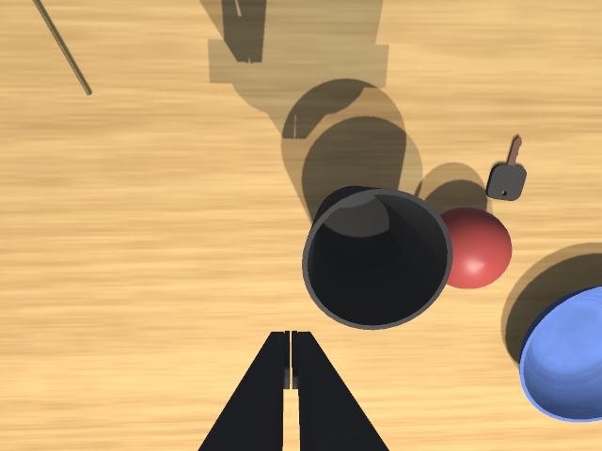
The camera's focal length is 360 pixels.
> From this vantage point, how far off is the key at <507, 177>?
Approximately 10.4 in.
> From this vantage point, how far off is pixel <198, 3>?
Approximately 9.1 in.
> From this vantage point, how far off is the cup at <375, 256>?
Approximately 10.7 in.
> From this vantage point, how far off is the bowl at <565, 358>?
Approximately 12.2 in.
